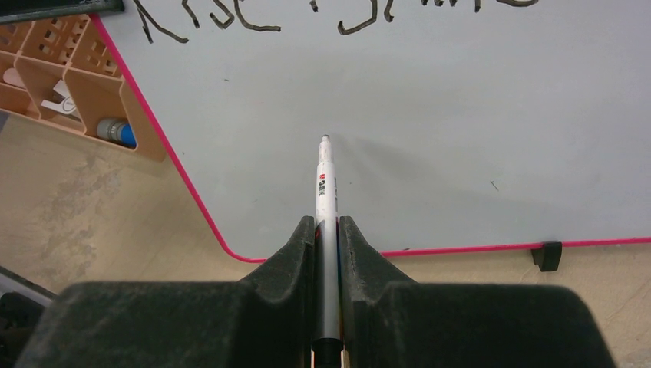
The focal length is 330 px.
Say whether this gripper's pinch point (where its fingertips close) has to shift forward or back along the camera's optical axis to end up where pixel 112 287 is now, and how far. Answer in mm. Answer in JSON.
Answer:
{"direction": "back", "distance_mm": 116}

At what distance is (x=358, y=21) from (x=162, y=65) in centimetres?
12.3

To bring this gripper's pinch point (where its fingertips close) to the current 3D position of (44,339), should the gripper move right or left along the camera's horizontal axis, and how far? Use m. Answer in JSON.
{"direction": "left", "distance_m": 0.026}

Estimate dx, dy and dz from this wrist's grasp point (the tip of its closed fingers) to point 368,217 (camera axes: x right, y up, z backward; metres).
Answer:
(0.031, -0.007, -0.120)

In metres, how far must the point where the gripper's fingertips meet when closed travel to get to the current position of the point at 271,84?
0.104

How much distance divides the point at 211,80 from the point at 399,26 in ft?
0.384

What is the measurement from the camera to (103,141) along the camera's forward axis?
38.3 centimetres

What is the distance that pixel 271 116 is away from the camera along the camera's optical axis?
219 millimetres

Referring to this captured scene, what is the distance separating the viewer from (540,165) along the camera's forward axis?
222mm

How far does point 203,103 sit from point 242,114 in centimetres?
2.7

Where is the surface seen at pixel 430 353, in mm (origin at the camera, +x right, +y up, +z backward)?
(9, -15, -30)

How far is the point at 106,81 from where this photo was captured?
35.5 cm

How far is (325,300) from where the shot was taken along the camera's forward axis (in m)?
0.084

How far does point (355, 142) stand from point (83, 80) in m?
0.338

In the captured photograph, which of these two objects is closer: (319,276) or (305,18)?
(319,276)

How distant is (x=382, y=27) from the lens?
180 millimetres

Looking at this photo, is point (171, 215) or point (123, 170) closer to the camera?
point (171, 215)

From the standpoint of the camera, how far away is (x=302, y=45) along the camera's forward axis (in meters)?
0.189

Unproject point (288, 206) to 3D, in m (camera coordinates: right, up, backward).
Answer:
(-0.035, -0.013, -0.271)

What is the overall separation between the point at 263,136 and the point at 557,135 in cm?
19.0

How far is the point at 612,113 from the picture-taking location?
0.641 feet

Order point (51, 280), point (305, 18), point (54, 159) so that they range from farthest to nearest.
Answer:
point (54, 159)
point (51, 280)
point (305, 18)

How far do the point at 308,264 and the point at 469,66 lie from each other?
0.512ft

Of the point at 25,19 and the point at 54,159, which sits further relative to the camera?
the point at 54,159

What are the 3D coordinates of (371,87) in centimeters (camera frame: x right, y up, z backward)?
(2.4, 6.2, -20.1)

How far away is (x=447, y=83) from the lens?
19.4cm

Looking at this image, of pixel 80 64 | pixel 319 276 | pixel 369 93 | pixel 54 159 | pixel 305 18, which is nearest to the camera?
pixel 319 276
